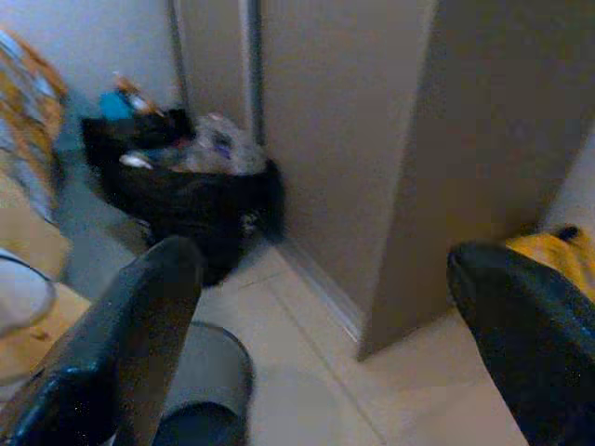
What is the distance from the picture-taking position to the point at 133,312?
6.6cm

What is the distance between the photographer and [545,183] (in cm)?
84.5

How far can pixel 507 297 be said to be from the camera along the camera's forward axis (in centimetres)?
7.7

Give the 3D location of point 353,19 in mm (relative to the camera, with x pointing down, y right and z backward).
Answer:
(-329, 93, -621)

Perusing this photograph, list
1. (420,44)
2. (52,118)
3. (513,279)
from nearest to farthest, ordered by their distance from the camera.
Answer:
(513,279) < (420,44) < (52,118)

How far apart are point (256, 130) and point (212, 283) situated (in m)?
0.463

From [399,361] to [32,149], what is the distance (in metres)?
1.024

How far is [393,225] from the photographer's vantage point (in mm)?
695

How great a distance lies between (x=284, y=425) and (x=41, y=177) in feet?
2.530

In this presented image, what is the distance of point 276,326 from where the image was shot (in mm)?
972

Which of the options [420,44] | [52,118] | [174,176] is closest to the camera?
[420,44]

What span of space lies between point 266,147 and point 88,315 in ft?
3.562

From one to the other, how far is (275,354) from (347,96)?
60.7 cm

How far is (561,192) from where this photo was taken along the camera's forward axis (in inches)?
34.95

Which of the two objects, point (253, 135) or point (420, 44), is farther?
point (253, 135)

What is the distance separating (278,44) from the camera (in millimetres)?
877

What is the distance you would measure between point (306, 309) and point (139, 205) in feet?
1.782

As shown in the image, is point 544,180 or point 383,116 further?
point 544,180

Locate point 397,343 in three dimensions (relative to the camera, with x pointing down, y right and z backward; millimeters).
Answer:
(292, 238, -903)

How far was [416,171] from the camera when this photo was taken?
2.049 feet

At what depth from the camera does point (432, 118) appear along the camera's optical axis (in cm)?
56.6

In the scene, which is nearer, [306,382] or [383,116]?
[383,116]

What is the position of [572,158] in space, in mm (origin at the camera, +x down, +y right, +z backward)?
(-138, 614, -847)
